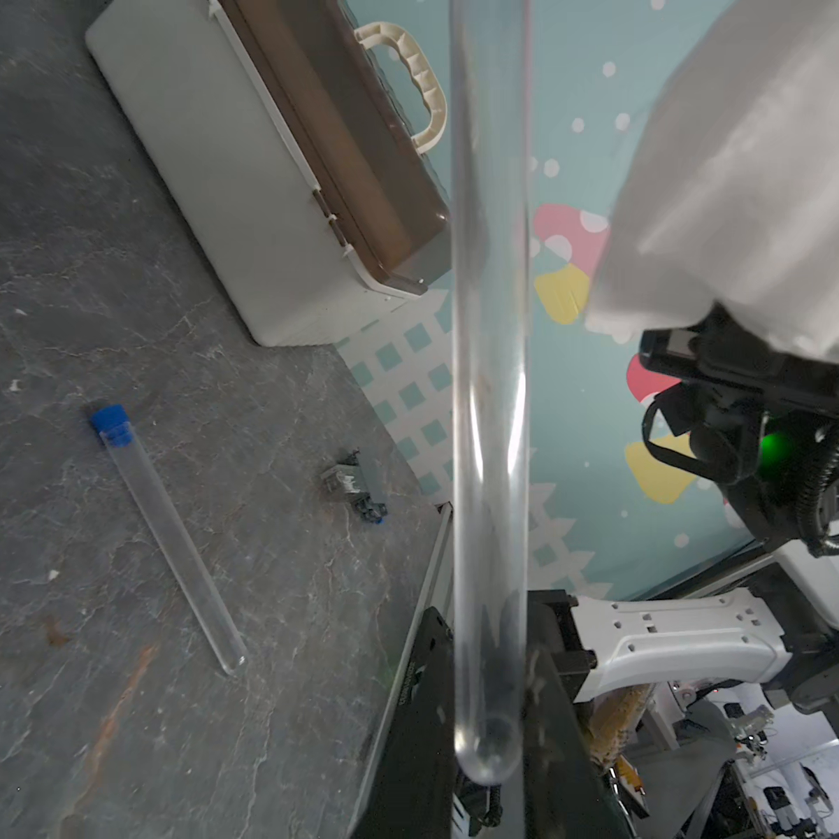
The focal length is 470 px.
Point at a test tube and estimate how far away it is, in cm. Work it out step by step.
Pixel: (111, 424)
Opposite edges: (103, 409), (240, 665)
Apparent size = √((240 - 103)² + (665 - 409)²) = 290 px
Real size ≈ 15.8 cm
Depth = focal length · real size / apparent size = 470 · 15.8 / 290 = 25.6 cm
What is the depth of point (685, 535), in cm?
67.8
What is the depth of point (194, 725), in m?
0.236
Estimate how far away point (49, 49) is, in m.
0.376
